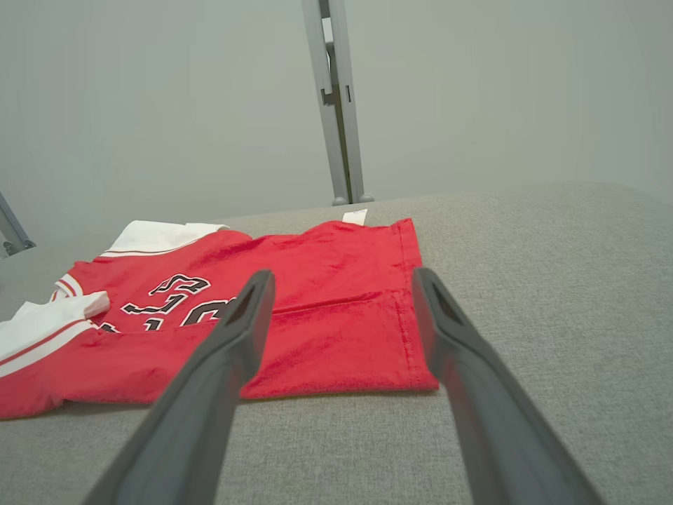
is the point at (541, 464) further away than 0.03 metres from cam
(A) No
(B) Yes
B
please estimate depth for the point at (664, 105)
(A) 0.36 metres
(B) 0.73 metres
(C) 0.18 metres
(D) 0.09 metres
B
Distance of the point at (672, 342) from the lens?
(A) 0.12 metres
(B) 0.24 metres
B
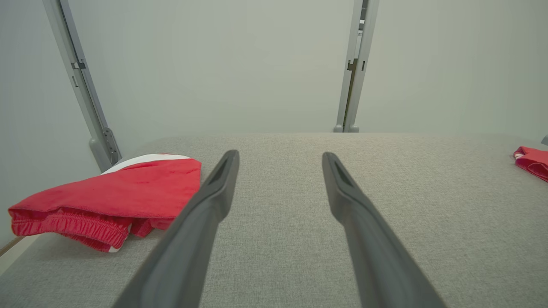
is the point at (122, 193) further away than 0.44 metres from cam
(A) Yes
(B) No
B
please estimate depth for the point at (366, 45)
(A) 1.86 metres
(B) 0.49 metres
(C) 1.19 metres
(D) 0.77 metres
D
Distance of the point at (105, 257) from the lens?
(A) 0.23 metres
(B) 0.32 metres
A
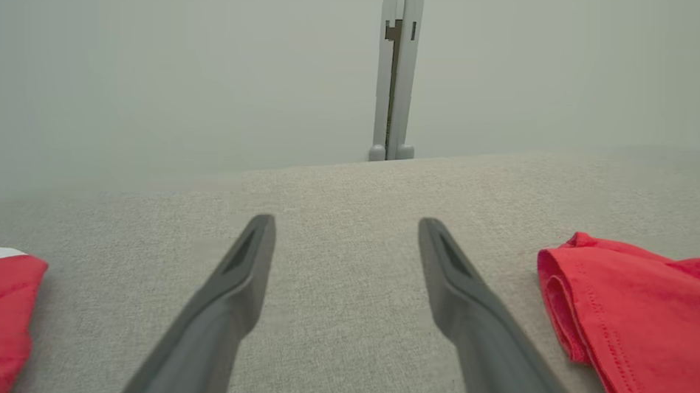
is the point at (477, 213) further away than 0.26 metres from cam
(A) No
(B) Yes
B
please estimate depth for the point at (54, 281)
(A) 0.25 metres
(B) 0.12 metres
A
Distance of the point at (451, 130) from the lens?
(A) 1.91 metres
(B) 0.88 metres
B
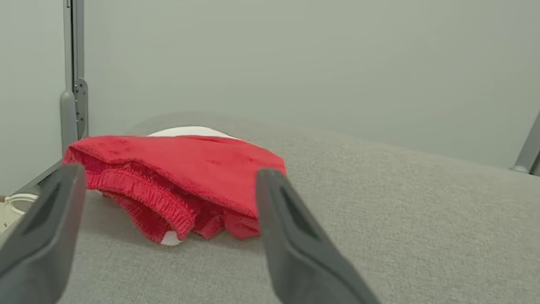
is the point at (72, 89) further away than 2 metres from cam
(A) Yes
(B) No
B
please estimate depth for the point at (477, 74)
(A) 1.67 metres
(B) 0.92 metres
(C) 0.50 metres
B
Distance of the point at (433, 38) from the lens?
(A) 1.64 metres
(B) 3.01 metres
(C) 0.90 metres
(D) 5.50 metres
C
